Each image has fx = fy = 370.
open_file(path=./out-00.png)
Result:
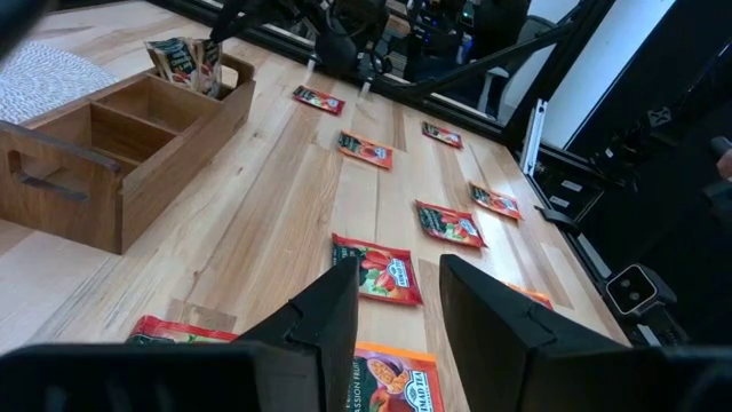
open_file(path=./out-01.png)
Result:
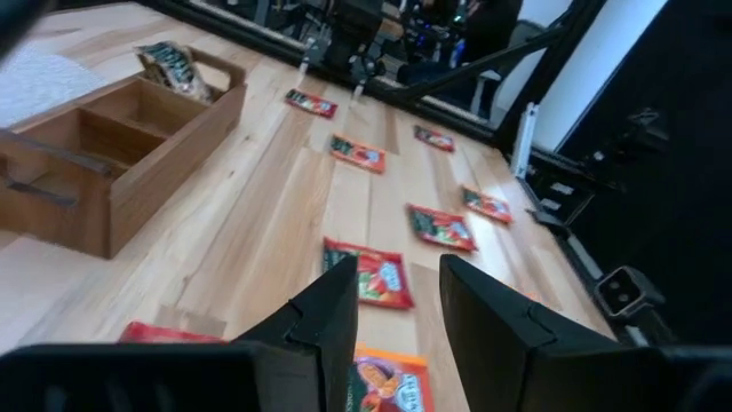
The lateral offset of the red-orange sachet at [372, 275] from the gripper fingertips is 7 mm left.
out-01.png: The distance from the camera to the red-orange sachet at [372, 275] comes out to 308 mm.
